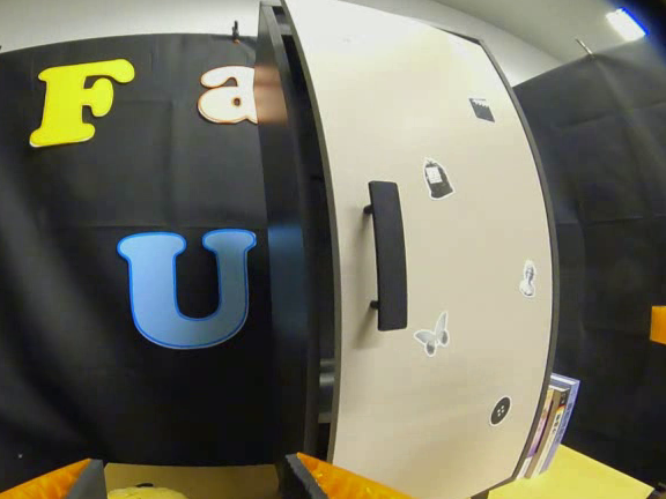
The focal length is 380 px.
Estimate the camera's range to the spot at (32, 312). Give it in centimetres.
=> 63.7 centimetres.
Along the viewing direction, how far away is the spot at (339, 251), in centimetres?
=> 40.2 centimetres.
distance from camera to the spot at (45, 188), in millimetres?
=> 685 millimetres.
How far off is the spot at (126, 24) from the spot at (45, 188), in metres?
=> 0.707 metres.
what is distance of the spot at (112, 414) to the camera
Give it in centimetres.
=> 69.6 centimetres.
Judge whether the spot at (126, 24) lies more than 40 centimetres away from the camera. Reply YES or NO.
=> YES.
